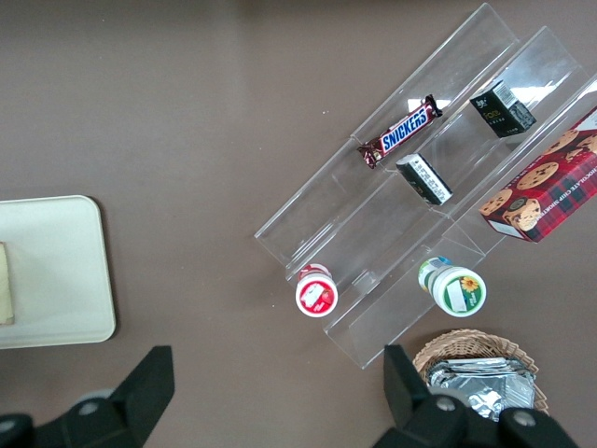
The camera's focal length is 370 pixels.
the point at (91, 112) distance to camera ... 24.1 inches
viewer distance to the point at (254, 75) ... 23.6 inches
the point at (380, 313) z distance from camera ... 23.2 inches
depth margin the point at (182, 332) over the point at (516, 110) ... 7.9 inches
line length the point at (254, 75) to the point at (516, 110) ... 15.1 inches
